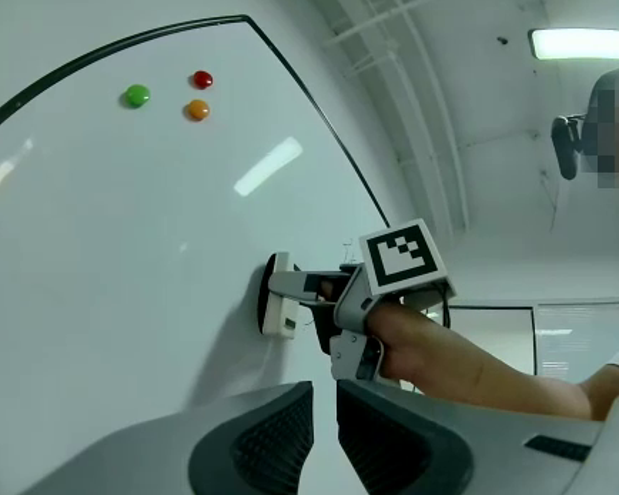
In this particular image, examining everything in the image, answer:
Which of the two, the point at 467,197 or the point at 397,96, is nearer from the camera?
the point at 397,96

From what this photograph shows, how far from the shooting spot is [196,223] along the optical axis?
0.228 m

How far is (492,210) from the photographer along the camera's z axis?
2.005m

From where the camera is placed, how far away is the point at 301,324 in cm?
31.3

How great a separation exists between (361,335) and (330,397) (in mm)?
238

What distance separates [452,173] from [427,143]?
618 mm

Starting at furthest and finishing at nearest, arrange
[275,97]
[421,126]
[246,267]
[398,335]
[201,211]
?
[421,126] → [275,97] → [246,267] → [201,211] → [398,335]

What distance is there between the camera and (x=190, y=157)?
0.232 m

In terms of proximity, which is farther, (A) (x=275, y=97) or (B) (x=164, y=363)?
(A) (x=275, y=97)

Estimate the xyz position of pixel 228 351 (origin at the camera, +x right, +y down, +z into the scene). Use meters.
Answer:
(-0.096, 0.120, 0.226)

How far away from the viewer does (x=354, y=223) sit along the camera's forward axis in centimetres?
47.4

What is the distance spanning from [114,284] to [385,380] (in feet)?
0.892

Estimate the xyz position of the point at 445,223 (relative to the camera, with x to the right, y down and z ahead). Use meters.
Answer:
(1.471, -0.298, 2.126)

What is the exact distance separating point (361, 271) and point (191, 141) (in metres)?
0.245

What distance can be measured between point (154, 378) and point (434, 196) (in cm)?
240.8

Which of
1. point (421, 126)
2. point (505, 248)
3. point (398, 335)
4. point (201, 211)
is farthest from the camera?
point (505, 248)

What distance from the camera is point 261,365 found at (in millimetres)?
252

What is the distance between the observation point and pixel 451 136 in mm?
1566

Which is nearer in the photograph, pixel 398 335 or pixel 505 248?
pixel 398 335

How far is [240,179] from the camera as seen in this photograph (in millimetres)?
280

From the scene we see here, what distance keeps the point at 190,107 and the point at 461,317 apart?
2.319 m

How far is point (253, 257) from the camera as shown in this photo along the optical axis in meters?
0.274

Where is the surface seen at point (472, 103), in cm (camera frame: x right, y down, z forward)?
(133.3, -126.0, 140.4)
